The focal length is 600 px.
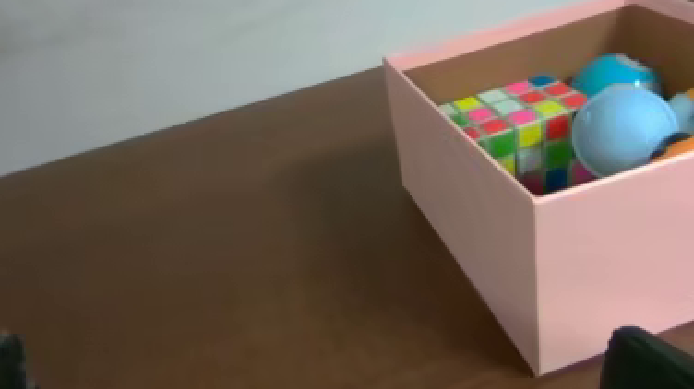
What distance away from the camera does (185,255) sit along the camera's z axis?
42.2 centimetres

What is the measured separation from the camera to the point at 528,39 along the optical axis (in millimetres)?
405

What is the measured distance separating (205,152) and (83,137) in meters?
0.143

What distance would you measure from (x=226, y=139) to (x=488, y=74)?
260mm

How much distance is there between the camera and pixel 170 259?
16.56 inches

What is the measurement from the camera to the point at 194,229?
0.446 m

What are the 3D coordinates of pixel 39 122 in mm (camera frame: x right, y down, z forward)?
(-302, -70, 570)

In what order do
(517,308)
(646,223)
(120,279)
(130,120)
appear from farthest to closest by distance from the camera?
(130,120) → (120,279) → (517,308) → (646,223)

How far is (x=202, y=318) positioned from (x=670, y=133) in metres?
0.286

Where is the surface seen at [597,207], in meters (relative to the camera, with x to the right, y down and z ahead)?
(0.100, 0.005, 0.244)

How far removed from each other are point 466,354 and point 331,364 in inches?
2.73

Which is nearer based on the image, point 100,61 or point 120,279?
point 120,279

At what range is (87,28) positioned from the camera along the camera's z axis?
0.540 m

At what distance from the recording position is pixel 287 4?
1.894 ft

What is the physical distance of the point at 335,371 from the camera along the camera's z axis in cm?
31.5

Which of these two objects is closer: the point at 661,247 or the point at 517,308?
the point at 661,247

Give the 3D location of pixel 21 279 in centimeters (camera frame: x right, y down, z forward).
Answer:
(-23.8, 6.2, 43.2)

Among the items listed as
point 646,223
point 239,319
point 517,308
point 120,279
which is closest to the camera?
point 646,223

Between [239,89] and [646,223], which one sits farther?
[239,89]

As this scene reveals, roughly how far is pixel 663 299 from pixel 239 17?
0.440m

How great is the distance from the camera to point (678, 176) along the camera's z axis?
247 millimetres

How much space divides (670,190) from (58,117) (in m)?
0.533

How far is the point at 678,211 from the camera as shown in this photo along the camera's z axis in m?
0.258
